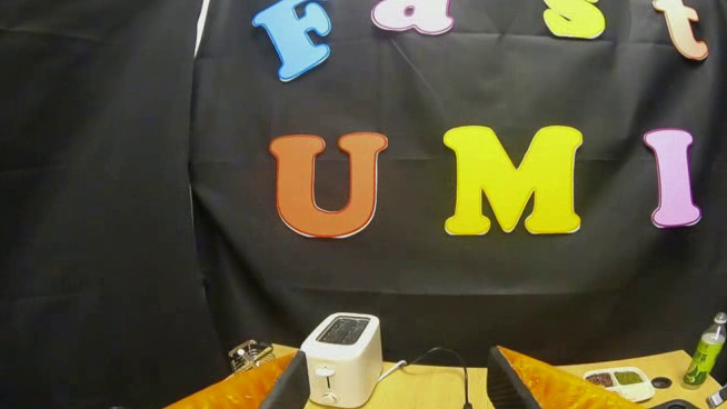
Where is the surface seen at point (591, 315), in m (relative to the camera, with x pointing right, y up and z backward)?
(0.569, -0.323, -0.721)

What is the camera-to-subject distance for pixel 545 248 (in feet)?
2.468

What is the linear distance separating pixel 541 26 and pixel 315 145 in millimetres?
688

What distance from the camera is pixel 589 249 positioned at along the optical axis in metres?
0.721

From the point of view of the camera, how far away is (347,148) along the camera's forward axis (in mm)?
861

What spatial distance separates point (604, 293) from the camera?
71.1 centimetres

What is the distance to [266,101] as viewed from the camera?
908 mm

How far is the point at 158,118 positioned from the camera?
81.8 cm

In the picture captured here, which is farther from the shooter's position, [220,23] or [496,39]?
[220,23]

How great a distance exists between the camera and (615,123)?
689mm

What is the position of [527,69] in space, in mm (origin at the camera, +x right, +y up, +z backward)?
(390, 377, -739)

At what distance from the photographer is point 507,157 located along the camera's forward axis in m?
0.769

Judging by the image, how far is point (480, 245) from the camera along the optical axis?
794mm

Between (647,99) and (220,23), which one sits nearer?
(647,99)

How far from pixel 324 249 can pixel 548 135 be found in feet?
2.083

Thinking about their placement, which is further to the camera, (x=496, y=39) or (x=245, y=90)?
(x=245, y=90)

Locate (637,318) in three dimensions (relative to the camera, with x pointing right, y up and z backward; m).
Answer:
(0.710, -0.348, -0.682)

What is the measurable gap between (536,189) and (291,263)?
0.641 meters

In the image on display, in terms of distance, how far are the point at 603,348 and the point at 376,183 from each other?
0.787m

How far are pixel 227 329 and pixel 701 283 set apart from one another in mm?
1372

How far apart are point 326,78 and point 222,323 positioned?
842 mm
